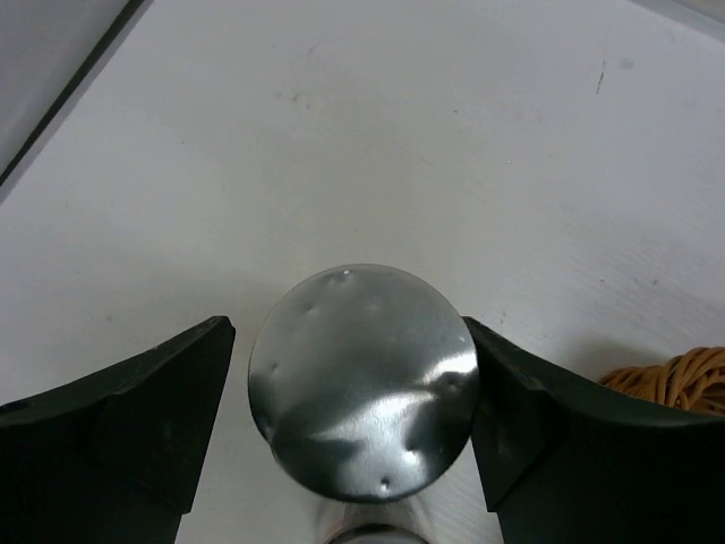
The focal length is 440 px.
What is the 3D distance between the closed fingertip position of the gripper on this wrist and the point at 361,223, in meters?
0.129

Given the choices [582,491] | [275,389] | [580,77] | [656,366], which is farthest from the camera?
[580,77]

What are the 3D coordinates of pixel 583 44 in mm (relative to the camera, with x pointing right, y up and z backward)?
(153, 155, -290)

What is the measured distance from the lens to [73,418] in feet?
0.231

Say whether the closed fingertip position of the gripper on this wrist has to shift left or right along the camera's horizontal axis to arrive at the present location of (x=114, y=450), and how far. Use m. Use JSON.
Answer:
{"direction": "left", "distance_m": 0.040}

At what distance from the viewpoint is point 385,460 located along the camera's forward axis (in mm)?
97

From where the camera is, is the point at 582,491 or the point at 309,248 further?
the point at 309,248

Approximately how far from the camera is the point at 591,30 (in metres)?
0.292

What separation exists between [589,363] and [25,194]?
0.357m

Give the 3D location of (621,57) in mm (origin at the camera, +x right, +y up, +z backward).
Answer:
(176, 146, -288)

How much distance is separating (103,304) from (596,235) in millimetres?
299

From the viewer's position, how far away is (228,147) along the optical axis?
0.278m

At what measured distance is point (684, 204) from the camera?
26.9cm

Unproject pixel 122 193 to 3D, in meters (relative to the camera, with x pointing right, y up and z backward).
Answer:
(-0.144, 0.053, -0.274)

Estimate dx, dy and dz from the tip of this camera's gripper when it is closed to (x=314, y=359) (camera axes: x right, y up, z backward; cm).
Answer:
(-0.4, -0.2, 4.7)

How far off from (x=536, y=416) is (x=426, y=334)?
30 millimetres

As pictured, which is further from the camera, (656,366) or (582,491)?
(656,366)

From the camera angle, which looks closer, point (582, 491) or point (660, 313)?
point (582, 491)

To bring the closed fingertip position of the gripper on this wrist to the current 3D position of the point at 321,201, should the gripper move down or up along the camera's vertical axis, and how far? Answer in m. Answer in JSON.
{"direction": "up", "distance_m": 0.064}

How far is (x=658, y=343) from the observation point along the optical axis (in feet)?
0.832

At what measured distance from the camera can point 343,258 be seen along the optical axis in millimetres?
264

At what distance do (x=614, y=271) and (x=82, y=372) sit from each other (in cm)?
31.9

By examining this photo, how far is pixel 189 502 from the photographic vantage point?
0.386 feet

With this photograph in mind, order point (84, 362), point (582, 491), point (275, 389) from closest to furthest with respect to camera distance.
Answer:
point (582, 491), point (275, 389), point (84, 362)

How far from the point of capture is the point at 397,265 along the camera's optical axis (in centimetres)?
26.3

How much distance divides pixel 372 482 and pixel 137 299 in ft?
0.701

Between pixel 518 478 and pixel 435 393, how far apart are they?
0.024 m
